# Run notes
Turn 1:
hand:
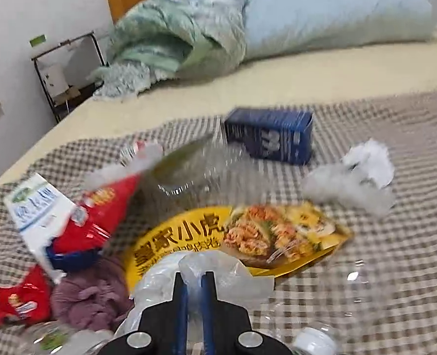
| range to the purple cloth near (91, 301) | 21.9 centimeters |
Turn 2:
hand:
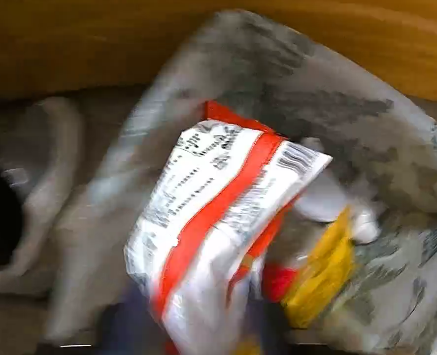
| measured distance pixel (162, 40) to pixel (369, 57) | 12.3 centimeters |
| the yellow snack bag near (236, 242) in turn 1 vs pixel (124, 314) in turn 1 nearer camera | pixel (124, 314) in turn 1 |
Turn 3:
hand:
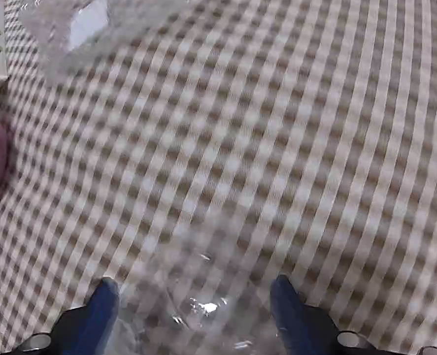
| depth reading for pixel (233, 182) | 13.6 centimeters |
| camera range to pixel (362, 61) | 13.4 centimeters |
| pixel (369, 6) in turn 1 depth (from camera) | 89.7 centimeters |
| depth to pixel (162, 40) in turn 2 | 16.4 centimeters |
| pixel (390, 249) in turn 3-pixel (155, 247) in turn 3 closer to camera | pixel (390, 249) in turn 3 |
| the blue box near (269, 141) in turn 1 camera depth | 43.2 centimeters |
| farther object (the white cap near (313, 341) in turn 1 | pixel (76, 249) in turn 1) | pixel (76, 249) in turn 1 |
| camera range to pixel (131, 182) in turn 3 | 14.8 centimeters |
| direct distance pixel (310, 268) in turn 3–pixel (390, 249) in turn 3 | 3.7 centimeters |
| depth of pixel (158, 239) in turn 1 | 26.0 centimeters |
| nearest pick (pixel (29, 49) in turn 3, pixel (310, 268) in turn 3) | pixel (310, 268) in turn 3 |
